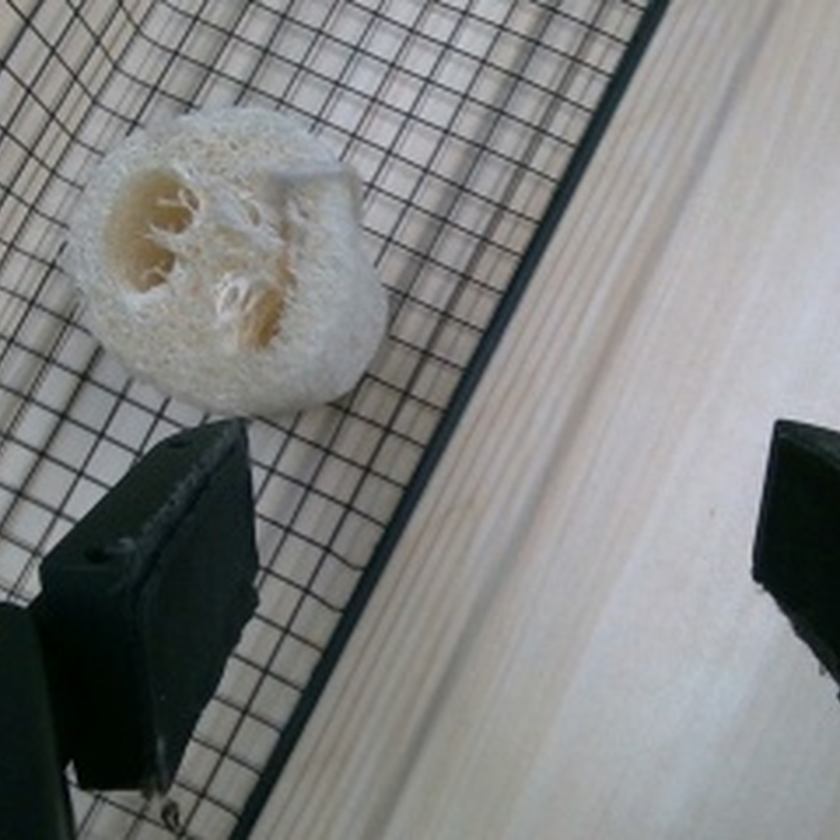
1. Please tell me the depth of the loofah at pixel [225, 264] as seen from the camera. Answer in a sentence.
From the lens, the loofah at pixel [225, 264] is about 5.9 in away.
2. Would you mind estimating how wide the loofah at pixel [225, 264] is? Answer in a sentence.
A gripper closing on the loofah at pixel [225, 264] needs an opening of about 2.4 in.
